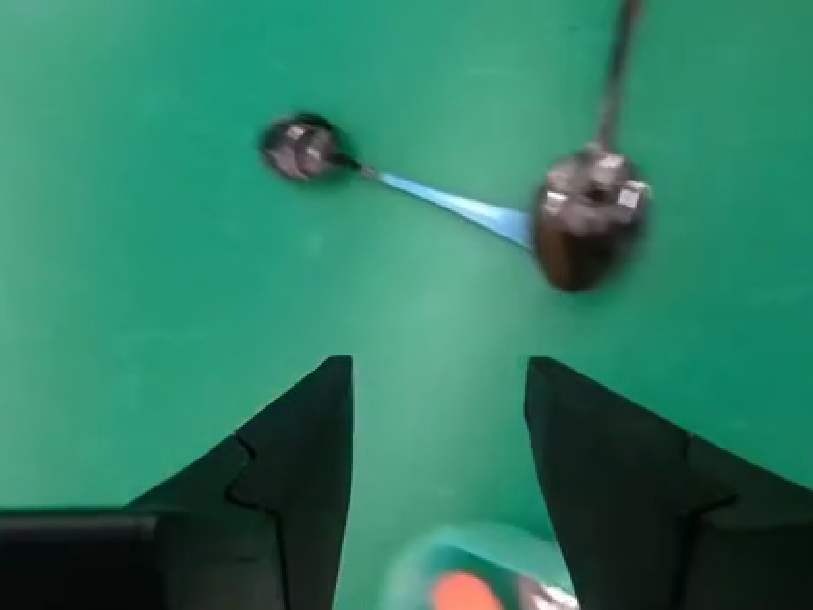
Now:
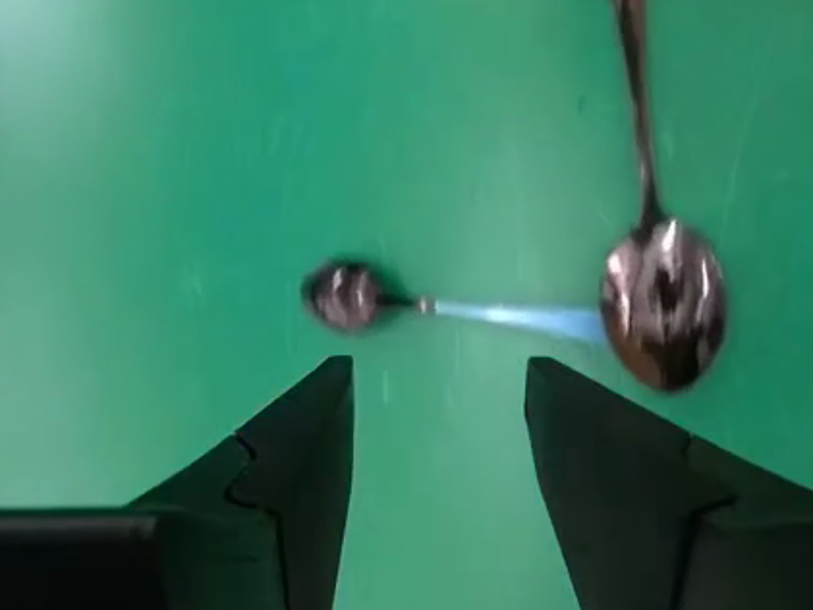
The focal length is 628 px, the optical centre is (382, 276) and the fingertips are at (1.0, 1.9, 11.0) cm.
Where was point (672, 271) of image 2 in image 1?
[607, 199]
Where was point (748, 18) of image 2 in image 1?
out of view
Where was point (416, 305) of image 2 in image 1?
[364, 169]
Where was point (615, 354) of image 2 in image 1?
[534, 253]
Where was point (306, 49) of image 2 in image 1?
out of view
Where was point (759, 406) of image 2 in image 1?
[643, 322]
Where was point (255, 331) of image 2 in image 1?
[203, 162]
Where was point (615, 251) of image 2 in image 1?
[557, 167]
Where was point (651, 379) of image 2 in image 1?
[559, 281]
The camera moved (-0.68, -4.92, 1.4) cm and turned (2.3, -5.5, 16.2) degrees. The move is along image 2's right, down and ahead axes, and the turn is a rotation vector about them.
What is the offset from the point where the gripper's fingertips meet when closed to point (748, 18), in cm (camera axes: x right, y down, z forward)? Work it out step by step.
Same point in image 1: out of view, so can't triangulate
Depth ≈ 23.5 cm
Right of the camera ≈ 13.9 cm
Down from the camera ≈ -9.8 cm
From the fingertips = (right, down, depth) − fingertips = (13.9, -9.8, 23.5) − (1.0, 1.9, 11.0) = (12.9, -11.7, 12.5) cm
Between the fingers? no
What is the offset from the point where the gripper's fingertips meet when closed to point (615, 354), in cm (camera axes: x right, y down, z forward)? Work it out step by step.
Same point in image 1: (534, 253)
Lens distortion: small
Corrected for the turn = (534, 253) rotated by (-2.3, 5.5, -16.2) degrees = (589, 226)
Shift in y = 226 − 354 = -128 px
Pixels from centre = 226 − 276 = -50 px
Depth = (focal length × move down − pixels from centre × move ahead) ÷ shift = (628 × (-4.92) − (-50) × 1.4) ÷ (-128) = (-3089.76 − (-70)) ÷ (-128) = -3019.76 ÷ (-128) = 23.6 cm
Right of the camera = (x − centre x) × depth ÷ focal length = (615 − 382) × 23.6 ÷ 628 = 8.8 cm
Down from the camera = (y − centre y) × depth ÷ focal length = (354 − 276) × 23.6 ÷ 628 = 2.9 cm
From the fingertips = (right, down, depth) − fingertips = (8.8, 2.9, 23.6) − (1.0, 1.9, 11.0) = (7.8, 1.0, 12.6) cm
Between the fingers? no
